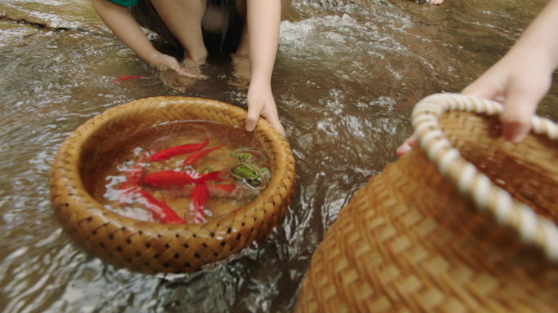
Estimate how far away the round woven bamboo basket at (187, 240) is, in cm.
40.9
